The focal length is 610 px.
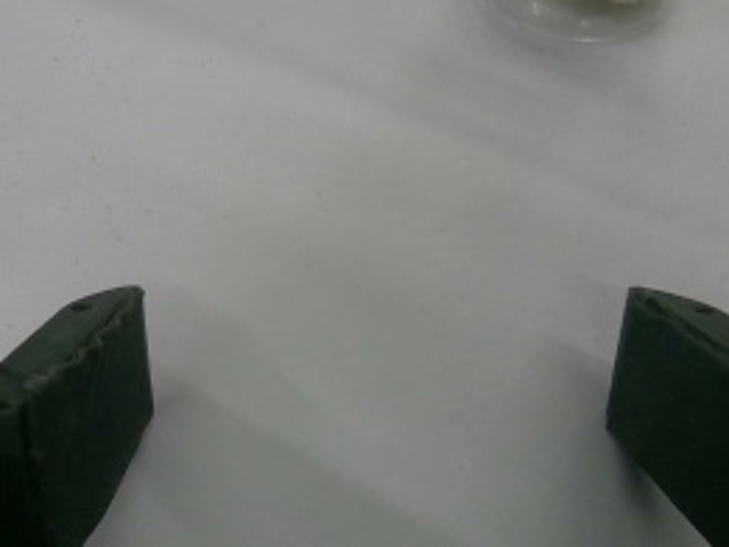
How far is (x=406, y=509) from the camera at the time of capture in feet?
0.320

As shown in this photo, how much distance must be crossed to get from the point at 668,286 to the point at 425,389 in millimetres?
53

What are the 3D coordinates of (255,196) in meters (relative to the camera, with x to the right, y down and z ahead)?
(-0.023, -0.016, 0.124)

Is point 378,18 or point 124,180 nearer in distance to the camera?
point 124,180

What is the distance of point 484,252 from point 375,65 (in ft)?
0.179

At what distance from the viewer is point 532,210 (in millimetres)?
127

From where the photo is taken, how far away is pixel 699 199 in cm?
13.1

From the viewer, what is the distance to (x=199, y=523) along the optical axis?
0.094 m

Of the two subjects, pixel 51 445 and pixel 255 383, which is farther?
pixel 255 383

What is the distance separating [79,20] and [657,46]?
142mm

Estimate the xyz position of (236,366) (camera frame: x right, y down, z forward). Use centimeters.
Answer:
(-2.3, 1.7, 10.7)

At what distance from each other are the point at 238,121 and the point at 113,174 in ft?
0.097

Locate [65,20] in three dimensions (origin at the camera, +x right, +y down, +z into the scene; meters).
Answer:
(-0.074, -0.063, 0.146)

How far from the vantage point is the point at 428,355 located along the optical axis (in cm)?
11.0

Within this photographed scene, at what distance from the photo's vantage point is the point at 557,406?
4.23 inches

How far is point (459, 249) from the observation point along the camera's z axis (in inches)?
4.77

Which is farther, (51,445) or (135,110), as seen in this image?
(135,110)

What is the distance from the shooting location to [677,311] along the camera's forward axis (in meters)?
0.082

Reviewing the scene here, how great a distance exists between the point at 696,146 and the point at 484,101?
4.7cm

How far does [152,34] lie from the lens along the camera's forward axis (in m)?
0.145

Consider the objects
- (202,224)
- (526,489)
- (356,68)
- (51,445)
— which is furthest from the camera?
(356,68)

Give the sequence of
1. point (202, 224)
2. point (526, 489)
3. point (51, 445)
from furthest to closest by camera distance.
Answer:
point (202, 224)
point (526, 489)
point (51, 445)

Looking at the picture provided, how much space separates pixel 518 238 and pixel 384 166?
0.103 ft
